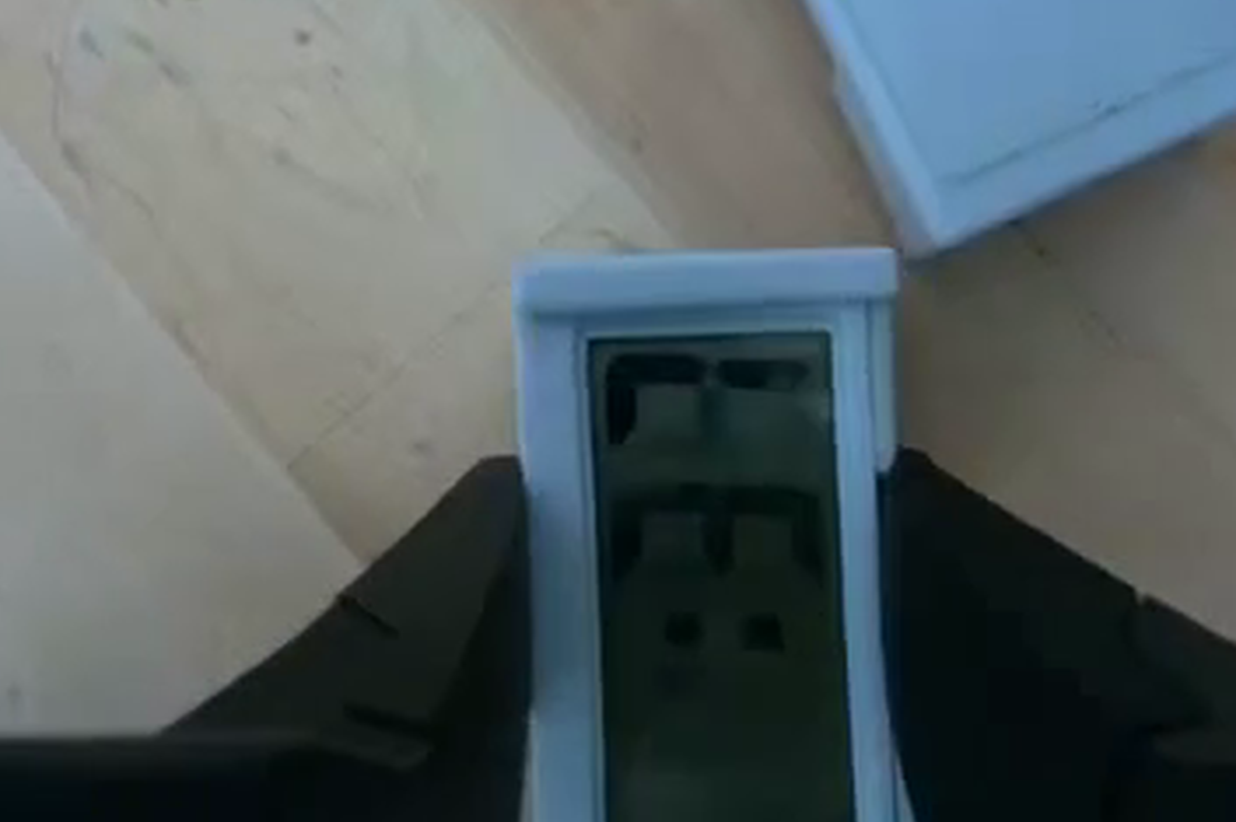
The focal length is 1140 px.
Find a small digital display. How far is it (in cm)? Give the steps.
Position in the image: (716, 407)
Edges: (601, 608), (839, 596)
Apparent size = √((839 - 601)² + (608 - 596)²) = 238 px
Physical size ≈ 2.1 cm
Depth = focal length × physical size / apparent size = 1140 × 2.1 / 238 = 10.1 cm
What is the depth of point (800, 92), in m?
0.109
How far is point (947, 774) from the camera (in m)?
0.083
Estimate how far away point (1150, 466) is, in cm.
10.6
